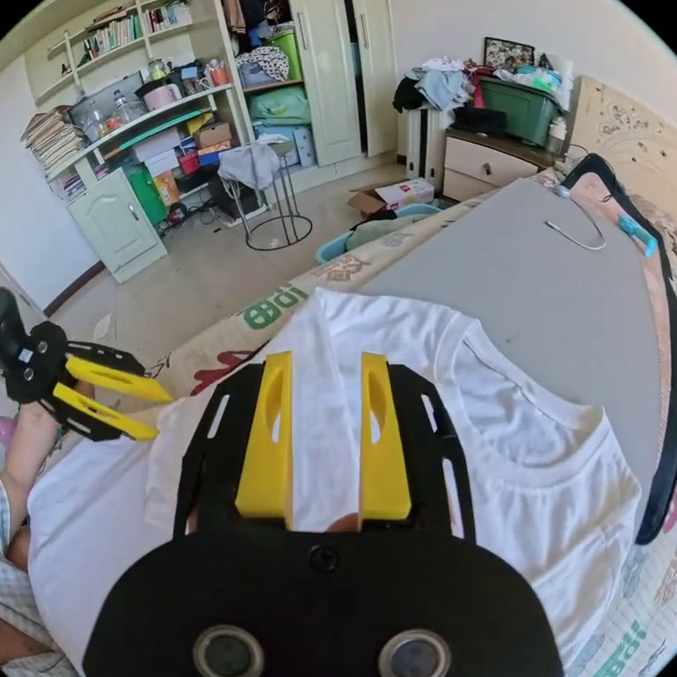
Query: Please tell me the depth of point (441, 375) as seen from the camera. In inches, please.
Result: 10.7 inches
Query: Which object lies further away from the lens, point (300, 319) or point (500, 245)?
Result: point (500, 245)
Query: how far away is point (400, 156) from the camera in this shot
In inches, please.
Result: 93.1 inches
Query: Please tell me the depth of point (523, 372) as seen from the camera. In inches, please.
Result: 10.6 inches
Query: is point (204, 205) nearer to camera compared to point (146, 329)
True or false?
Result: false
